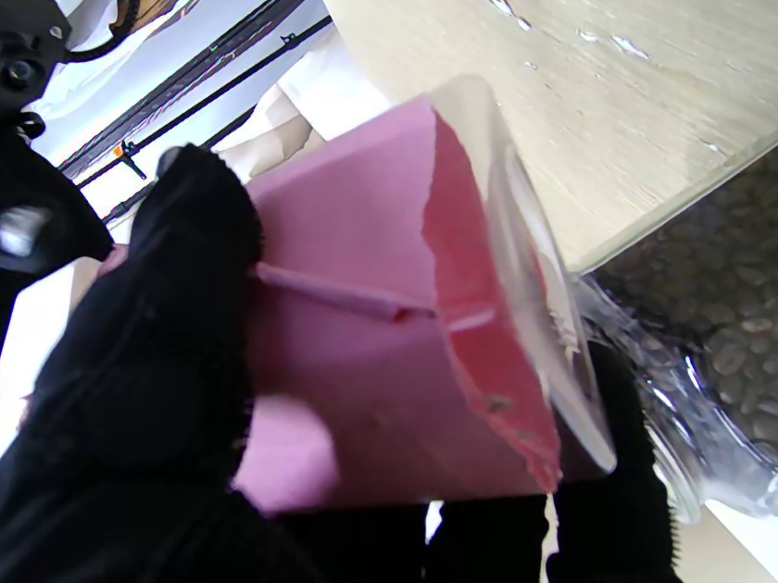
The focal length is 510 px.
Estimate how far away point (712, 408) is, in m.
0.157
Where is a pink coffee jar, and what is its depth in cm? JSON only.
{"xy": [371, 324], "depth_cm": 7.8}
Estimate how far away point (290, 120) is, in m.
1.132
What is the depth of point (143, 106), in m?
2.684
